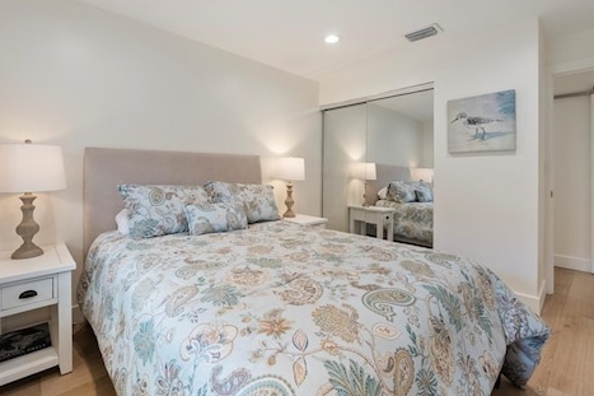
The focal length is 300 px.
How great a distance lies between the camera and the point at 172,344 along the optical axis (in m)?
0.95

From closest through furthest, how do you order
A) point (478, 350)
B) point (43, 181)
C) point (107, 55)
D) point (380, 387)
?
point (380, 387) → point (478, 350) → point (43, 181) → point (107, 55)

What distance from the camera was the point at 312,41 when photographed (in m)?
2.78

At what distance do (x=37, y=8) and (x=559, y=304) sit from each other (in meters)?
4.70

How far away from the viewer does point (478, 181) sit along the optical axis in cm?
273

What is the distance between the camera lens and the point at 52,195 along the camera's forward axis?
2.04 m

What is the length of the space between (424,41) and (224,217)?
2.44 meters

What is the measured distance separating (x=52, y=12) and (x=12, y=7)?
0.72 feet

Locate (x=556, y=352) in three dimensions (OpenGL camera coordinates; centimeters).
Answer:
(165, -97, -213)

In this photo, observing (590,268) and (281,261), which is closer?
(281,261)

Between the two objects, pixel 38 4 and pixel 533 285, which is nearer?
pixel 38 4

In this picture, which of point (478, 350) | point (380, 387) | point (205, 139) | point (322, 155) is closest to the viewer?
point (380, 387)

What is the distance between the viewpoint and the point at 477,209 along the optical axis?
276cm

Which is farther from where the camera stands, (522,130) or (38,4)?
(522,130)

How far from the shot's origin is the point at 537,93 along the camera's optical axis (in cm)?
242

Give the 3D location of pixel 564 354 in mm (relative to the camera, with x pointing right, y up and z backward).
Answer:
(1665, -966, -2097)

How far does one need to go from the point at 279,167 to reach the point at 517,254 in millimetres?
2251

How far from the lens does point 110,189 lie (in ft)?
7.29

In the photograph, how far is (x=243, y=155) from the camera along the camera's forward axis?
3116mm

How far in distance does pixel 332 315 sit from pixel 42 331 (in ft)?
6.29

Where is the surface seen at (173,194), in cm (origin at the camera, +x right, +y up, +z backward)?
(-91, 4, -219)

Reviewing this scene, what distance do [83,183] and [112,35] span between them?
118 cm

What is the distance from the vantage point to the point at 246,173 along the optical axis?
309cm
